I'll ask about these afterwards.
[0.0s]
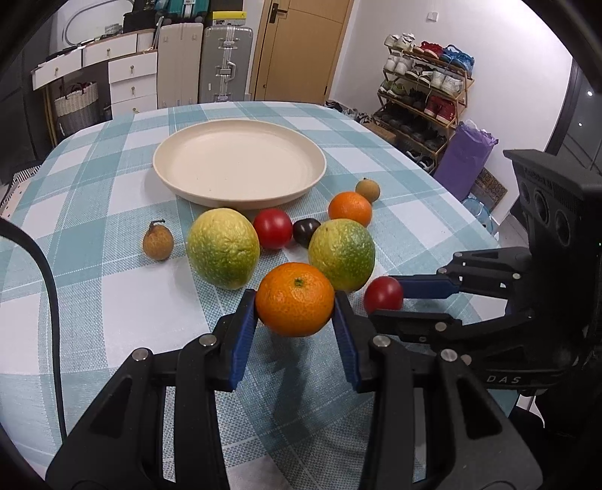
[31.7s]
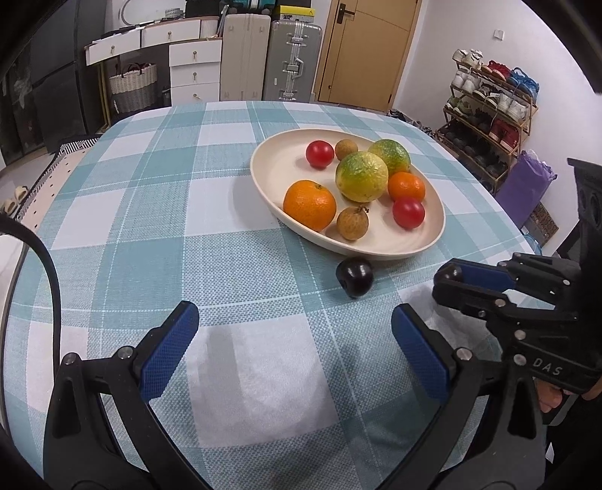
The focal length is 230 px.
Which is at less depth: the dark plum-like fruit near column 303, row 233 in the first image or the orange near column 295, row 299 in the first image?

The orange.

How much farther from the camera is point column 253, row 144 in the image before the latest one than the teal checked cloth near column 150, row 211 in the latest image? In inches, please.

5.8 inches.

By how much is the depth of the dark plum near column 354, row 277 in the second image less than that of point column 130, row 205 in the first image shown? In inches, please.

2.2 inches.

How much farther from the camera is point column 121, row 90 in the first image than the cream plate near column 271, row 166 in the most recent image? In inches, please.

34.2 inches.

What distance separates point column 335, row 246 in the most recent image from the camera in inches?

~7.3 inches.

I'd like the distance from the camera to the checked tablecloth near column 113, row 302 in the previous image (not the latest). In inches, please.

~6.0 inches.

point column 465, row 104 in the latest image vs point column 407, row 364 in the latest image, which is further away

Point column 465, row 104 in the latest image.

